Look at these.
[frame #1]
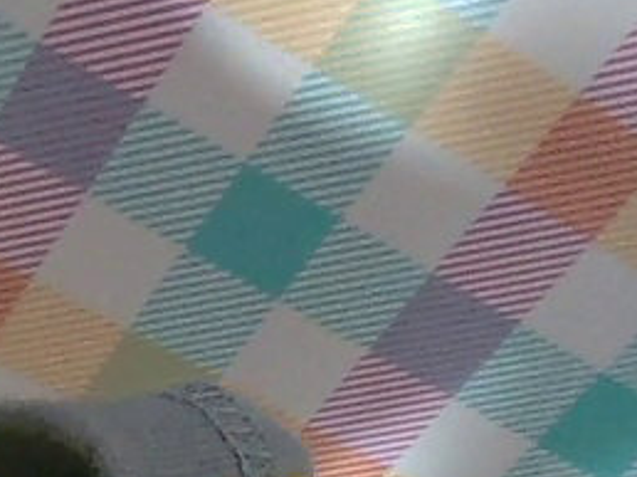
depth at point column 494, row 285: 79.0 cm.
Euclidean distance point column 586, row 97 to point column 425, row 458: 34.0 cm.
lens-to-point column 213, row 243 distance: 75.1 cm.
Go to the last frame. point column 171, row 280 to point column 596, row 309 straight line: 33.9 cm.
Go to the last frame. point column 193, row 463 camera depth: 8.2 cm.
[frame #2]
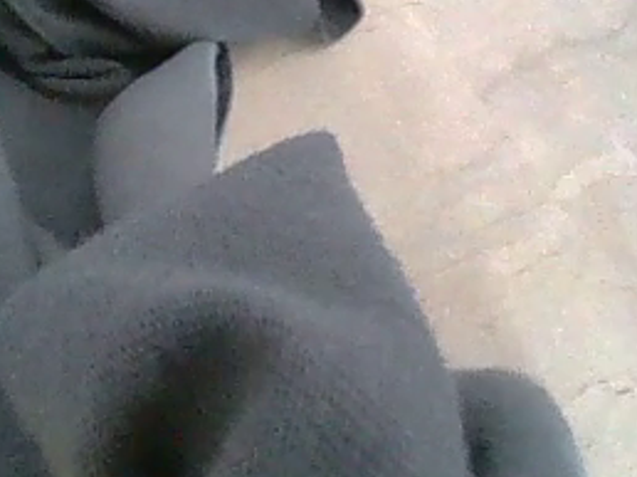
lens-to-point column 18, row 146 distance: 33.7 cm.
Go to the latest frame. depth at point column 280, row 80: 43.1 cm.
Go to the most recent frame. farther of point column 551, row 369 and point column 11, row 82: Point column 551, row 369.
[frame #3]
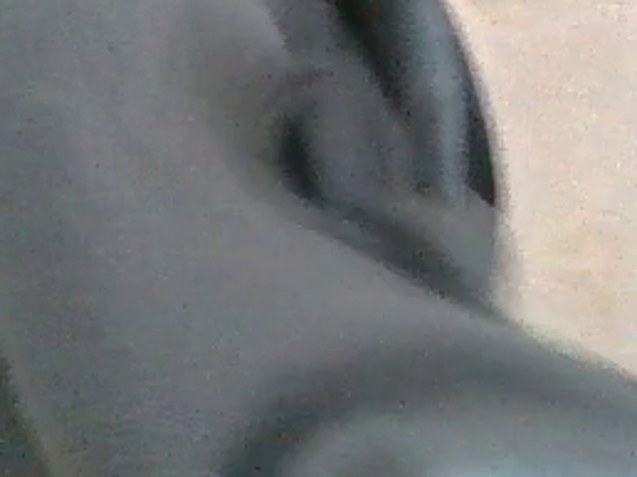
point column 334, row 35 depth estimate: 28.5 cm.
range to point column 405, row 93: 29.3 cm.
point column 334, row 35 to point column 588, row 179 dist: 17.5 cm.
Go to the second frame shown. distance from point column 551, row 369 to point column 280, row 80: 19.3 cm.
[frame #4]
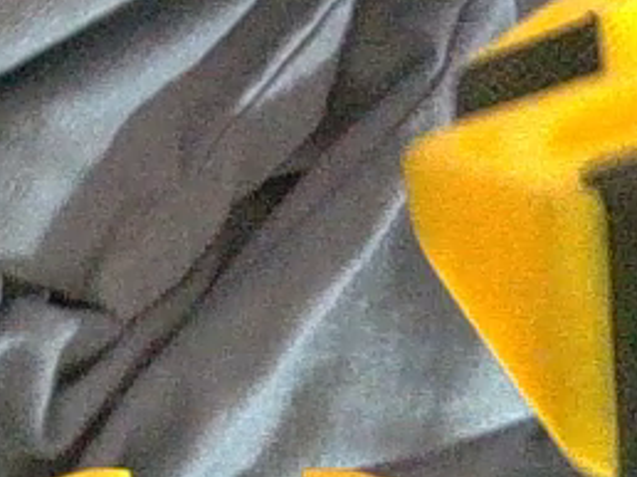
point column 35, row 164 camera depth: 16.6 cm.
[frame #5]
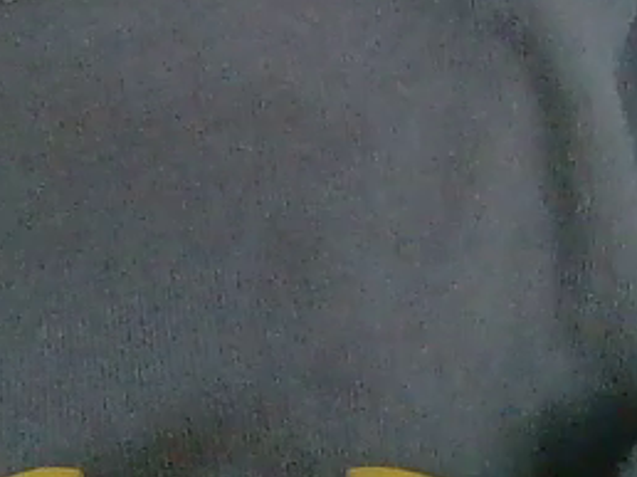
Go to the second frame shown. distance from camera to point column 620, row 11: 59.5 cm.
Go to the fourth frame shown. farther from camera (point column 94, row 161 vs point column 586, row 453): Point column 94, row 161.
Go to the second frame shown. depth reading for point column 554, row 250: 50.9 cm.
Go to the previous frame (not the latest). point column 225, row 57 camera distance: 18.8 cm.
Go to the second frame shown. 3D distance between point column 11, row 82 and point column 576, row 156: 31.9 cm.
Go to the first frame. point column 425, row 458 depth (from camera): 86.5 cm.
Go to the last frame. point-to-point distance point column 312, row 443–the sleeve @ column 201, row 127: 3.6 cm.
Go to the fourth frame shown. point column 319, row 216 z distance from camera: 20.0 cm.
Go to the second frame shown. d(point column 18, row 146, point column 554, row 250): 28.6 cm.
